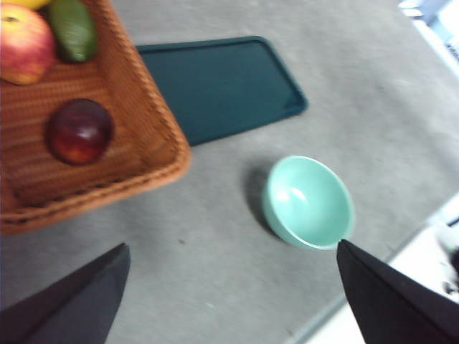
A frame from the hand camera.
Is the horizontal gap from the plum to the right edge bigger than half the image width? yes
As the wrist camera sees it, which direction, left or right, brings the gripper toward contact with the plum? left
